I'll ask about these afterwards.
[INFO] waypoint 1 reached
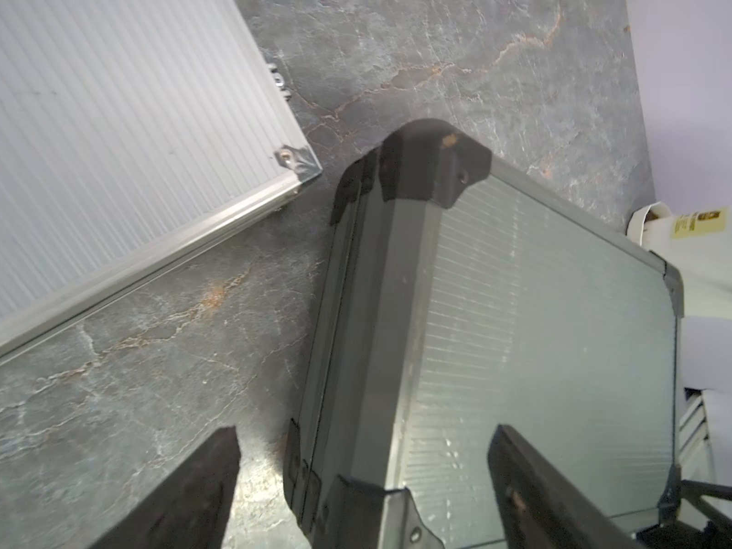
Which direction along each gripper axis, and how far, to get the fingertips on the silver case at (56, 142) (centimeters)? 11.0 cm left / 7.6 cm up / 5.8 cm forward
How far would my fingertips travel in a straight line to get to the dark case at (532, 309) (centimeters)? about 13.3 cm
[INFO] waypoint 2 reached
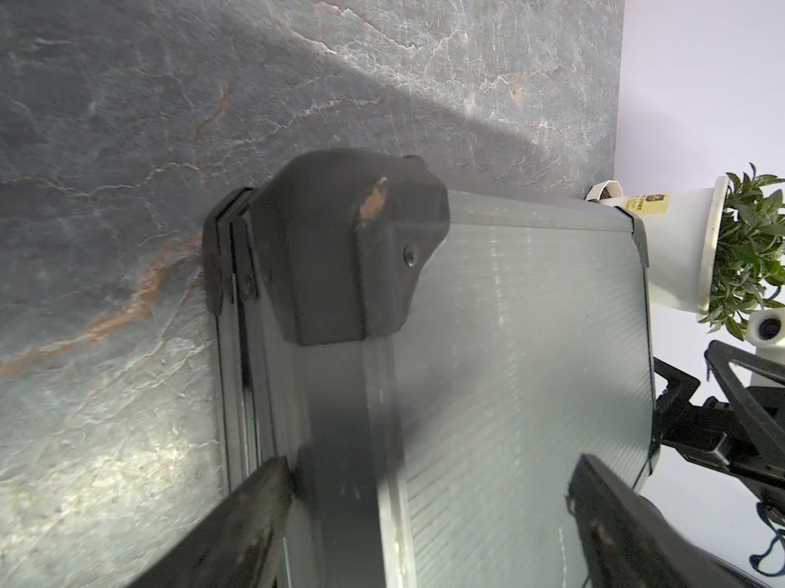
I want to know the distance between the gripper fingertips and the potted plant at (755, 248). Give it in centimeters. about 42.0 cm
